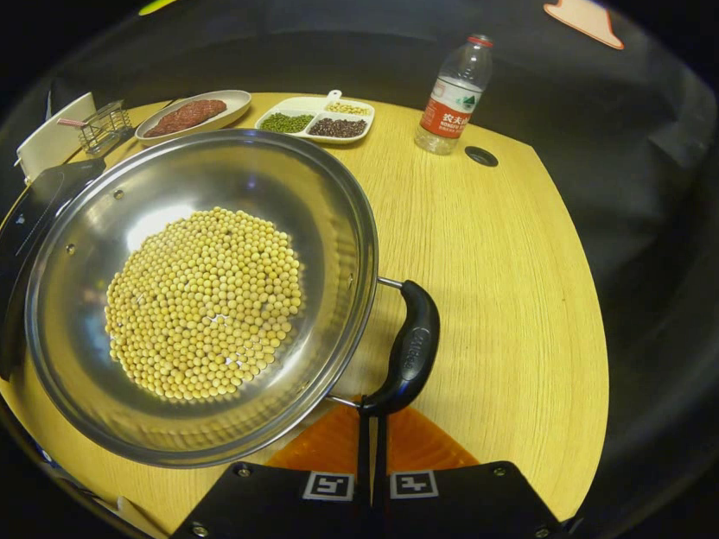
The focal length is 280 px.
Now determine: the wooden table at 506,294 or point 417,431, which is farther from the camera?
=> wooden table at 506,294
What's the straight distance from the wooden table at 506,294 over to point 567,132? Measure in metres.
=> 0.449
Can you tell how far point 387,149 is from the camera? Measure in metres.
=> 0.339
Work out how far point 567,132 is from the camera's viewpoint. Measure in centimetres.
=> 36.3
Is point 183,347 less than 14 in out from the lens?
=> Yes
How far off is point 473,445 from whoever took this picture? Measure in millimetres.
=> 146
